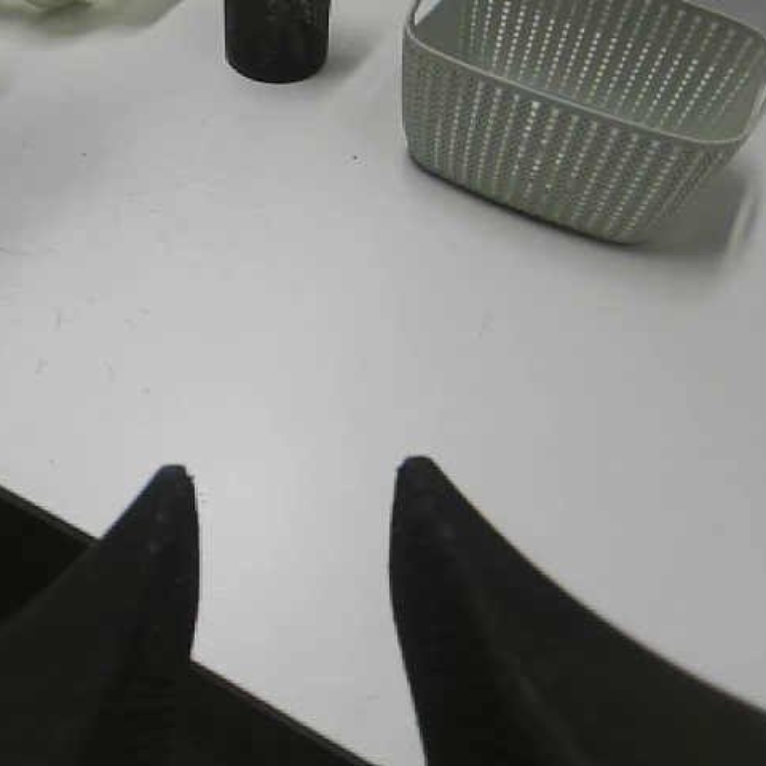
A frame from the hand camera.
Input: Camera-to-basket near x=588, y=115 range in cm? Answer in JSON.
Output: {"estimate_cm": 41.9}
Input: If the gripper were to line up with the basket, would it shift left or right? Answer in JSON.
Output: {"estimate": "right"}
